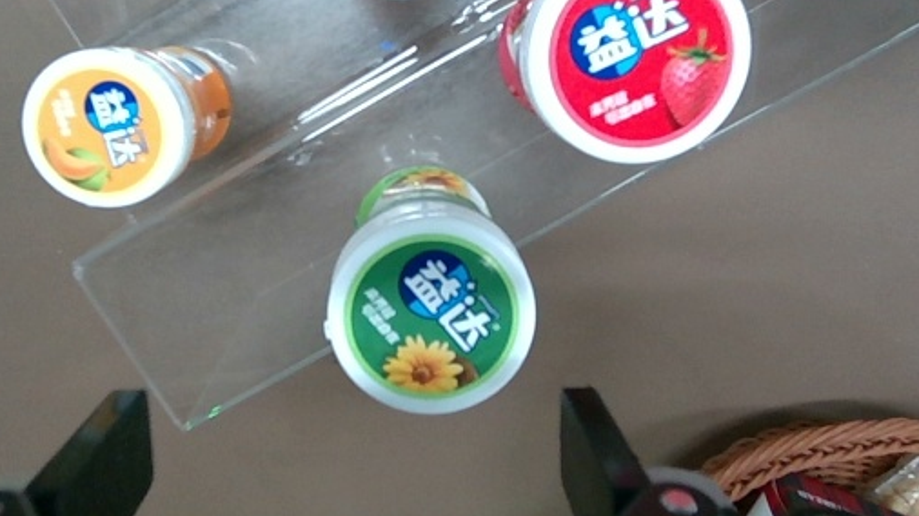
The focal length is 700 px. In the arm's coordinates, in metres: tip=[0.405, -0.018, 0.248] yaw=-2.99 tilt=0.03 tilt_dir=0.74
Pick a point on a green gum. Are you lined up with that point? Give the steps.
Green gum: pixel (431, 302)
Where the gripper would land: (371, 345)
Offset right in the image ≈ 0.016 m
Offset up in the image ≈ 0.012 m
Image right, in the arm's axes = (cos(yaw), sin(yaw)) = (cos(-2.99), sin(-2.99)) = (-0.989, -0.151)
Image up, in the arm's axes = (-sin(yaw), cos(yaw)) = (0.151, -0.989)
Move = offset right * image right + offset up * image up = 0.016 * (-0.989, -0.151) + 0.012 * (0.151, -0.989) = (-0.014, -0.014) m
Target = tip + move = (0.405, -0.018) + (-0.014, -0.014) = (0.391, -0.032) m
Length of the move = sqrt((-0.014)^2 + (-0.014)^2) = 0.01980 m
Lined up (within 0.02 m)? 0.01980 < 0.02, so yes
